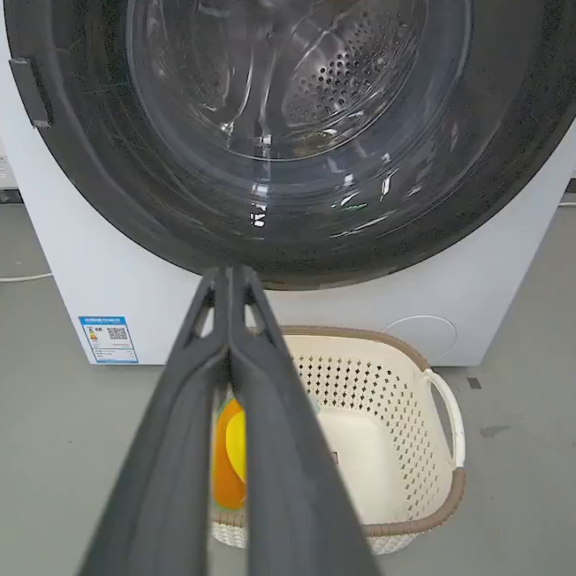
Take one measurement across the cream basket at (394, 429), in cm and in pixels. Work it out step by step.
Actual size ≈ 23.4 cm
Edge pixels: (353, 329), (435, 527)
Size in the image = √((435 - 353)² + (527 - 329)²) = 214 px
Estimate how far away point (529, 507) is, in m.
0.518
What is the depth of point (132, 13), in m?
0.387
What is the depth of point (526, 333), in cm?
72.8
